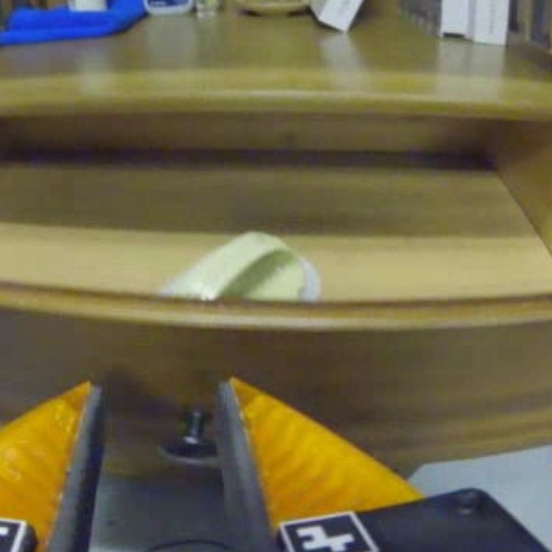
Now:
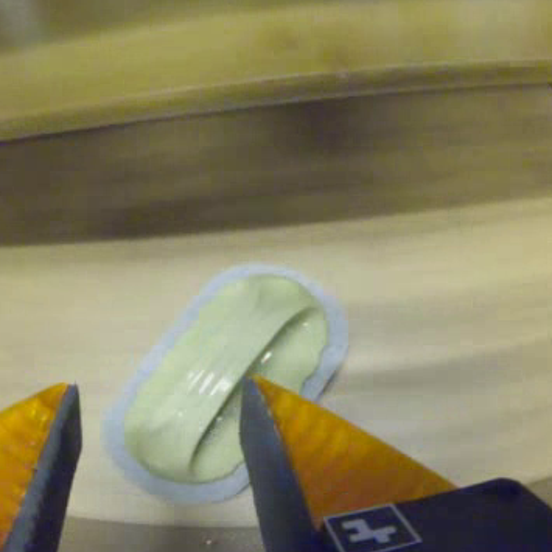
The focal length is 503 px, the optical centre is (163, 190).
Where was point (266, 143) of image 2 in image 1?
[271, 188]
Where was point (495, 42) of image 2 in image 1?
[425, 93]
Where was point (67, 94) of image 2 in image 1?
[156, 93]
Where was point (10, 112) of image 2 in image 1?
[116, 97]
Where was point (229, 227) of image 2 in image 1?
[234, 232]
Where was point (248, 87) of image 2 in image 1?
[266, 100]
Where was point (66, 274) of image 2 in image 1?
[102, 247]
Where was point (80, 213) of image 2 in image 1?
[121, 214]
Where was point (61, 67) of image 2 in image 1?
[152, 83]
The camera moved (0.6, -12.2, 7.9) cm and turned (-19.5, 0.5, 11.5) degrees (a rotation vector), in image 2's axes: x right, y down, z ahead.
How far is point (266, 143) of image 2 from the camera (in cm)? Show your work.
In image 1: (271, 188)
Lens distortion: too large to triangulate
Depth ≈ 30.7 cm
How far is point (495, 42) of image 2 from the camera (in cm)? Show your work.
In image 1: (425, 93)
Lens distortion: too large to triangulate
Depth ≈ 15.5 cm
